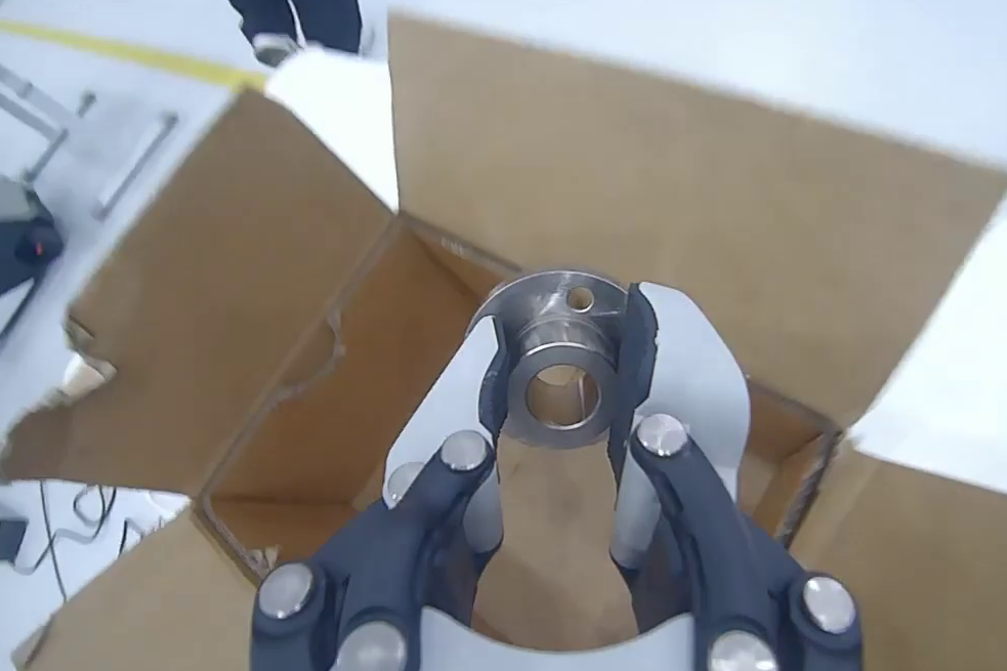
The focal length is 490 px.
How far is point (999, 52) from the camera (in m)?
1.084
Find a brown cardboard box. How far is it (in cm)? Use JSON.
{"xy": [270, 319], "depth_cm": 29.7}
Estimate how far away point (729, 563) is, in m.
0.069
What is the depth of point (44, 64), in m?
2.172
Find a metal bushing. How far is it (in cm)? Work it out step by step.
Position in the image: (561, 323)
Endpoints: (534, 444), (554, 271)
Size in pixels = sqrt((554 - 534)^2 + (444 - 271)^2) = 174 px
Physical size ≈ 4.9 cm
Depth = focal length * physical size / size in pixels = 490 * 4.9 / 174 = 13.8 cm
